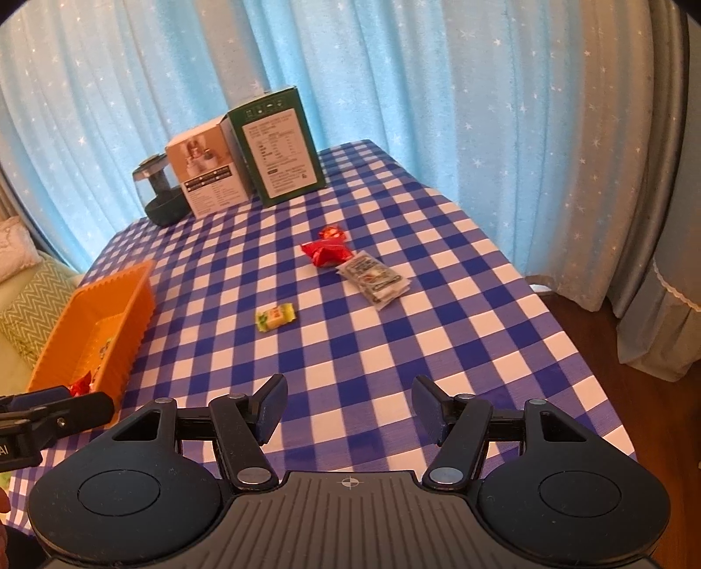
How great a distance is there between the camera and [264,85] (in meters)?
0.667

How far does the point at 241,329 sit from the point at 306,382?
0.122 meters

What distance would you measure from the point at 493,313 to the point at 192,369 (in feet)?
1.114

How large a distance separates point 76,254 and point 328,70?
1.407m

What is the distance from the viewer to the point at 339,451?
24.7 centimetres

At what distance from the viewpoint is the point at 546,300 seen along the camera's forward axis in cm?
121.2

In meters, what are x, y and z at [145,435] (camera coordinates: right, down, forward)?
(-0.056, 0.036, 0.072)

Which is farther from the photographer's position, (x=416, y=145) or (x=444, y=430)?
(x=416, y=145)

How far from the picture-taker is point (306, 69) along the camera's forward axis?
673 millimetres

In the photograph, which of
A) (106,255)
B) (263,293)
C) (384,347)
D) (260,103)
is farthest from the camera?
(106,255)

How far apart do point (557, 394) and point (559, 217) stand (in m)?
1.007

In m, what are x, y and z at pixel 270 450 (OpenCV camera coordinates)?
(-0.068, 0.128, 0.260)

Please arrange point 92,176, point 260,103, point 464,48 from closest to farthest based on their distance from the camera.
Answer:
1. point 260,103
2. point 464,48
3. point 92,176

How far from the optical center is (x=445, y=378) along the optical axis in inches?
10.73

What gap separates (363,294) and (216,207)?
0.462 meters

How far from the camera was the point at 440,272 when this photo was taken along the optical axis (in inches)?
14.51

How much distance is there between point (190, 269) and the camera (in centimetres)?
49.9

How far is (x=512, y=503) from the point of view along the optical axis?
4.6 cm

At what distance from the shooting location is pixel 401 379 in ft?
0.931

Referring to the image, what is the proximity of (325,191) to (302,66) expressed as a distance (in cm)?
42.8

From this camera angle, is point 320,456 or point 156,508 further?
point 320,456

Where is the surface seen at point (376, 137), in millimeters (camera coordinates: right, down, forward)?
(71, -445, 803)

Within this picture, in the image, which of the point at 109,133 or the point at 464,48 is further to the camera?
the point at 109,133
